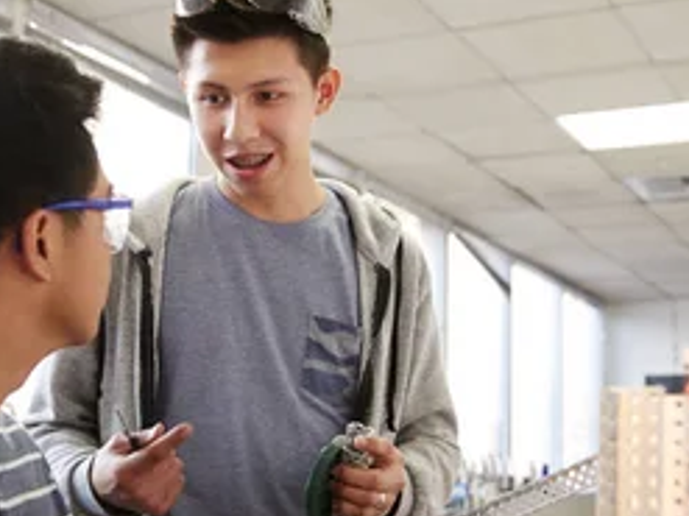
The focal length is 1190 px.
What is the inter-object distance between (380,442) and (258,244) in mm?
357

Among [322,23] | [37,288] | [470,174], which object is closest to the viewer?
[37,288]

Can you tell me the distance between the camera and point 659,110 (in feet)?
19.1

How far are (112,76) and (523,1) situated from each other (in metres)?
1.80

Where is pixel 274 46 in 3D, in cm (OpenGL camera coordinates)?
(-10, 29, -165)

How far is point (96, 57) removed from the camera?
16.6 feet

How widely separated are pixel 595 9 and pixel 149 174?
6.77 feet

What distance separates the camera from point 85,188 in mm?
1187

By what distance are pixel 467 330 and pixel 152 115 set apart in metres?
3.57

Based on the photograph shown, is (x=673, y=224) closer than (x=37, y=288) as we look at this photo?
No

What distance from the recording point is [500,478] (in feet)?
26.4

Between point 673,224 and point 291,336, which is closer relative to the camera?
point 291,336

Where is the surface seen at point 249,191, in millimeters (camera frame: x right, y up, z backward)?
(-132, 94, -1669)

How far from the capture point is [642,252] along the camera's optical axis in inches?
357

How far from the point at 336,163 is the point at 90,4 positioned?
224 cm

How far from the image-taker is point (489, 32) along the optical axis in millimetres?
4904

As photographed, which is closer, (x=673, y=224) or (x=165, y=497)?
(x=165, y=497)

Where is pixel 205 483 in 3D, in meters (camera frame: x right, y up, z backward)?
(-0.18, -0.29, -1.52)

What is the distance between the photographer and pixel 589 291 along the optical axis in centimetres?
1085

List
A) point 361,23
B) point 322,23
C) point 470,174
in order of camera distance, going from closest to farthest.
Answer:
1. point 322,23
2. point 361,23
3. point 470,174

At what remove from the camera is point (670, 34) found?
4.89 meters

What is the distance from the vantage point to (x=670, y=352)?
441 inches

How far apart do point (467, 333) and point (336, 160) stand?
7.11 feet
